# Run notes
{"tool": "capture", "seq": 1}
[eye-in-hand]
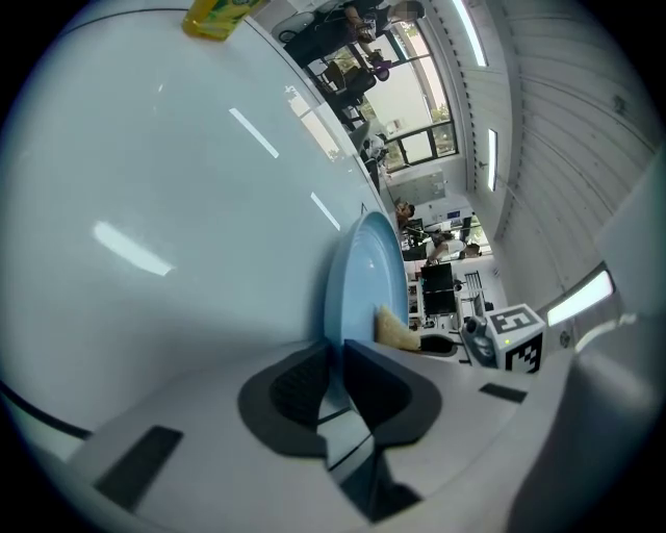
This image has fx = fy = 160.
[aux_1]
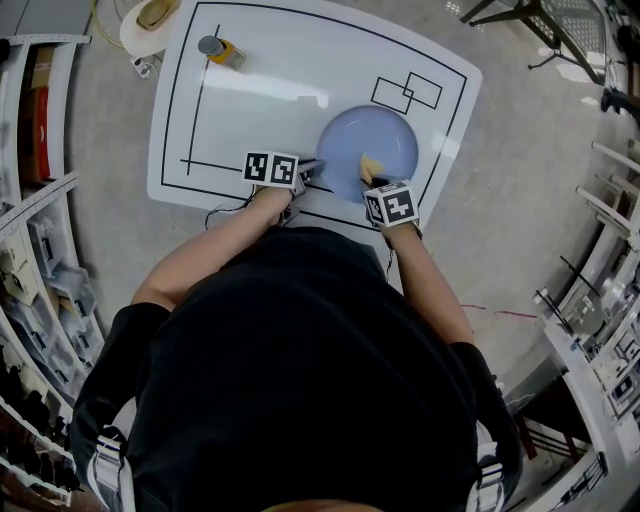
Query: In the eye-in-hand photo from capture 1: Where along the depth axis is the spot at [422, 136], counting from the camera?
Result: 2.987 m
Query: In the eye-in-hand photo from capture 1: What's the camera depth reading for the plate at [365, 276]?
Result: 0.203 m
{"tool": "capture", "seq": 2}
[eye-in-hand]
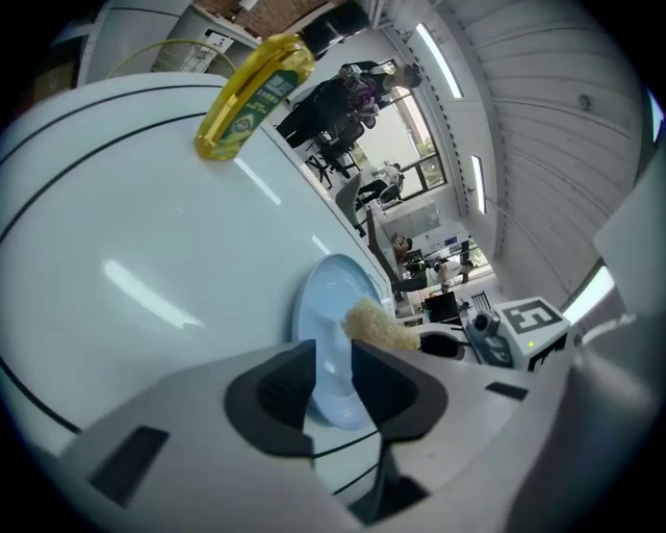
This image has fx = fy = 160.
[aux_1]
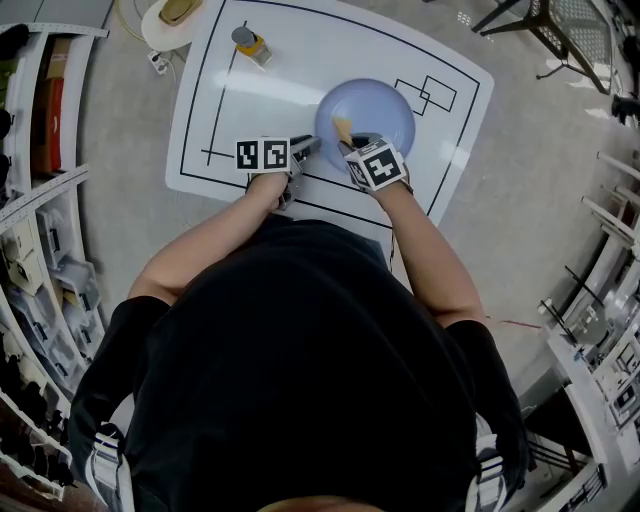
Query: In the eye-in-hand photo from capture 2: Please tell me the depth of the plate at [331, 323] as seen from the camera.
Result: 0.220 m
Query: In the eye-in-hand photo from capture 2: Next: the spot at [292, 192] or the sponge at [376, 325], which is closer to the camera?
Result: the sponge at [376, 325]
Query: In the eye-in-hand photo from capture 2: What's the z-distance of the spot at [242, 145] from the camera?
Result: 0.146 m
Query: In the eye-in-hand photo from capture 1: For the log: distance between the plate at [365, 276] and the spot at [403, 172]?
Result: 4.793 m
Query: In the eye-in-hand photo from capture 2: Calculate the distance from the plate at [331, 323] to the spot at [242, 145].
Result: 0.263 m
